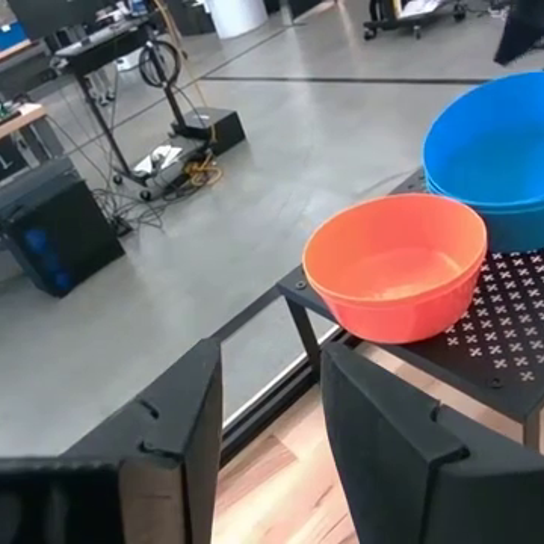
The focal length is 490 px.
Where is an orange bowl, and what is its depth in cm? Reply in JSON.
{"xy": [396, 251], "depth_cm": 38.0}
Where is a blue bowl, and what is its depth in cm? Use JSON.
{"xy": [520, 136], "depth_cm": 38.9}
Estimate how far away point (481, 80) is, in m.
2.929
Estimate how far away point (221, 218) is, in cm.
268.9
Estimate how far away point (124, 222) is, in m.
2.871
